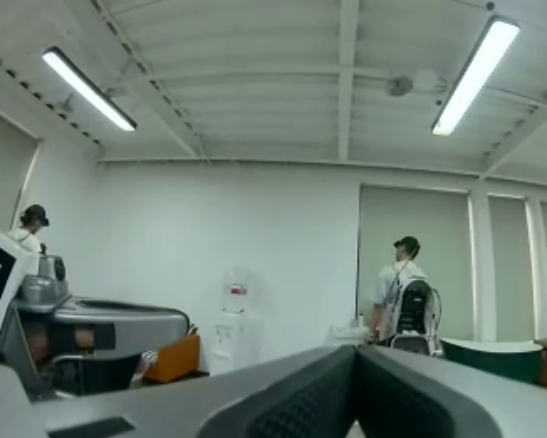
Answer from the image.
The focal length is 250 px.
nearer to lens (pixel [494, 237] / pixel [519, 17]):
pixel [519, 17]
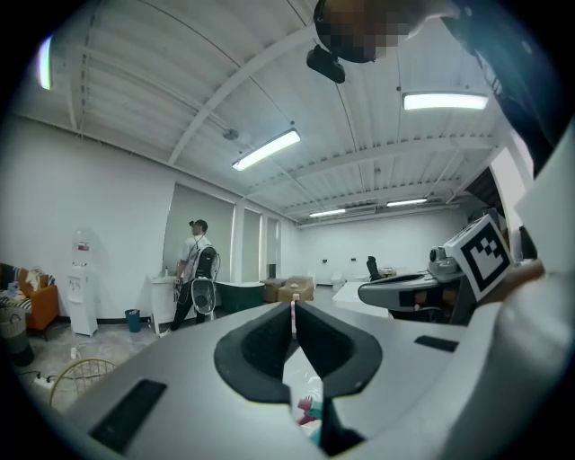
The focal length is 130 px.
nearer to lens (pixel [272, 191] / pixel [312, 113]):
pixel [312, 113]
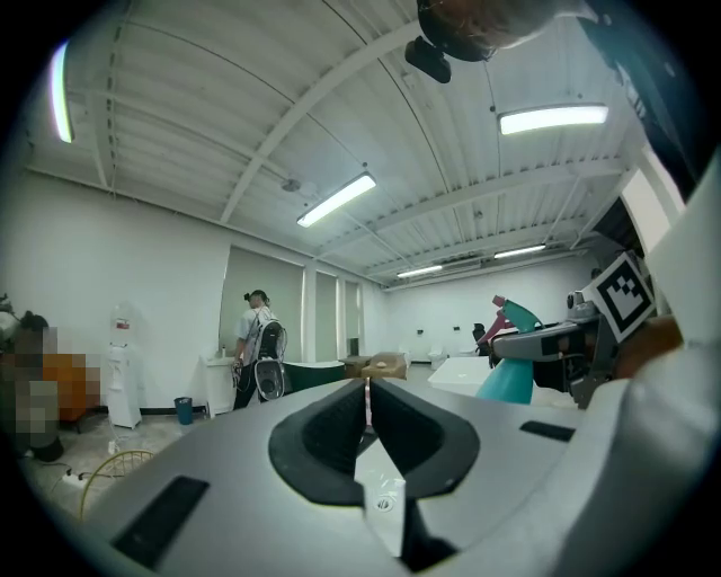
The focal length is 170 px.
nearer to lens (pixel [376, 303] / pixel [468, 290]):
pixel [468, 290]
